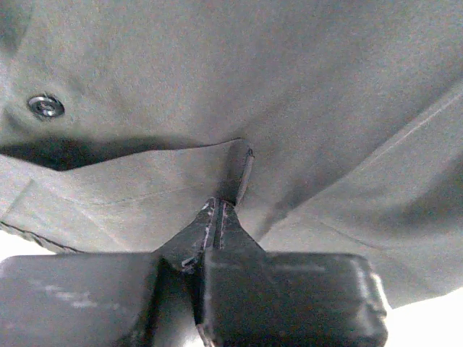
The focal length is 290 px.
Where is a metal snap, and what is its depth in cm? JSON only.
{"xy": [45, 108], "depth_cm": 12.7}
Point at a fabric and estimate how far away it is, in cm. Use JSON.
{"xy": [239, 166], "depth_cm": 13.9}
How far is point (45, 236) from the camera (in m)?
0.191
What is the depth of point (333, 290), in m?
0.031
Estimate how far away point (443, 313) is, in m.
0.203
